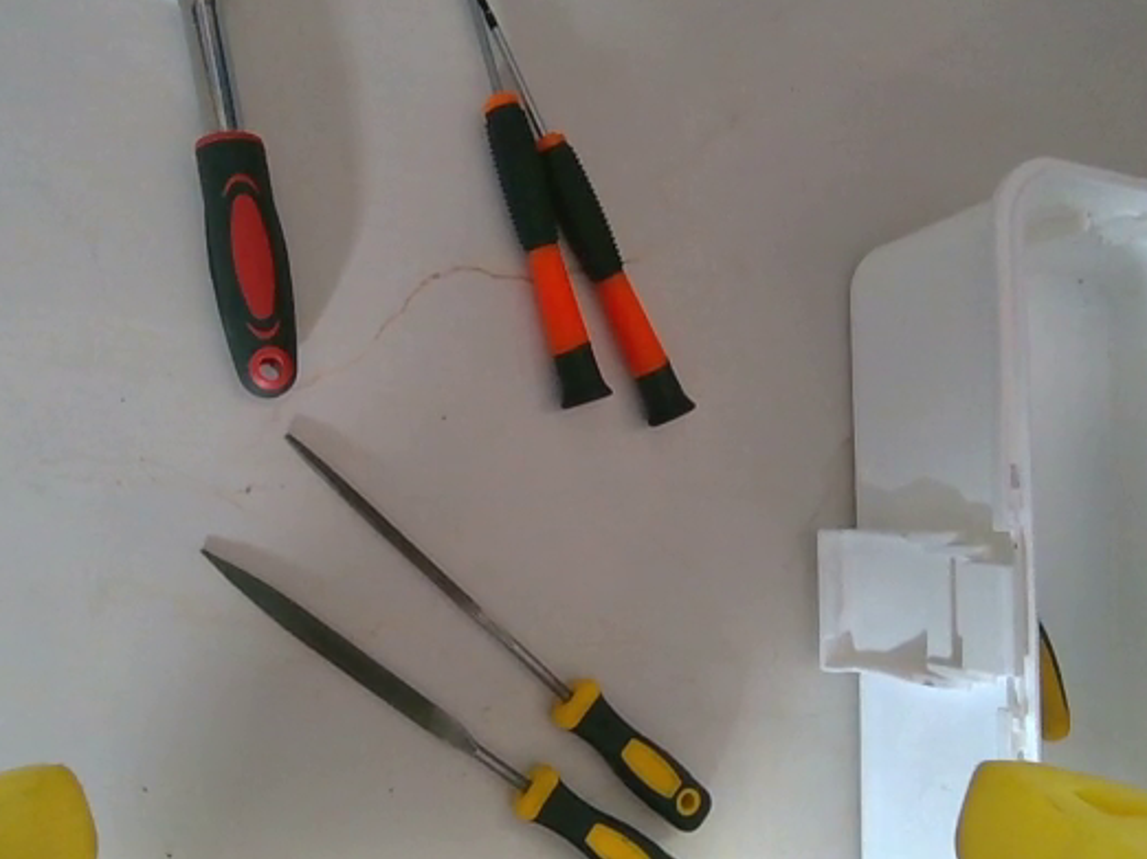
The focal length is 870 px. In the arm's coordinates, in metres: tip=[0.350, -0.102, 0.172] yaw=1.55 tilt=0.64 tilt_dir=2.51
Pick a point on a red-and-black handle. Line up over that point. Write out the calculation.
Red-and-black handle: pixel (251, 275)
Spot straight below the gripper: (301, 654)
Gap right in the image ≈ -0.016 m
Gap up in the image ≈ 0.098 m
Image right, in the arm's axes = (cos(yaw), sin(yaw)) = (cos(1.55), sin(1.55)) = (0.021, 1.000)
Image up, in the arm's axes = (-sin(yaw), cos(yaw)) = (-1.000, 0.021)
Move = gap right * image right + gap up * image up = -0.016 * (0.021, 1.000) + 0.098 * (-1.000, 0.021) = (-0.098, -0.014) m
Goal = tip + move = (0.350, -0.102) + (-0.098, -0.014) = (0.252, -0.116) m
Distance to move = sqrt((-0.098)^2 + (-0.014)^2) = 0.099 m
Lined up to begin with (within 0.02 m)? 0.099 >= 0.02, so no
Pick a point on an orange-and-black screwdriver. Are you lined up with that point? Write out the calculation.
Orange-and-black screwdriver: pixel (578, 209)
Spot straight below the gripper: (301, 654)
Gap right in the image ≈ 0.079 m
Gap up in the image ≈ 0.129 m
Image right, in the arm's axes = (cos(yaw), sin(yaw)) = (cos(1.55), sin(1.55)) = (0.021, 1.000)
Image up, in the arm's axes = (-sin(yaw), cos(yaw)) = (-1.000, 0.021)
Move = gap right * image right + gap up * image up = 0.079 * (0.021, 1.000) + 0.129 * (-1.000, 0.021) = (-0.127, 0.082) m
Goal = tip + move = (0.350, -0.102) + (-0.127, 0.082) = (0.223, -0.020) m
Distance to move = sqrt((-0.127)^2 + 0.082^2) = 0.151 m
Lined up (within 0.02 m)? 0.151 >= 0.02, so no
